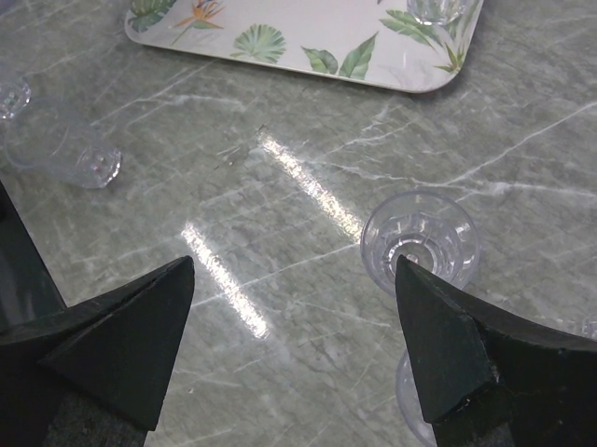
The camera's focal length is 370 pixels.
Looking at the point at (x=80, y=105) and the point at (x=447, y=255), the one further back is the point at (x=80, y=105).
From the lens, the point at (x=559, y=153) is about 0.35m away.
The point at (x=374, y=63) and the point at (x=80, y=105) are 0.40m apart.
Between the point at (x=90, y=94) and the point at (x=97, y=358), the distance is 0.53m.
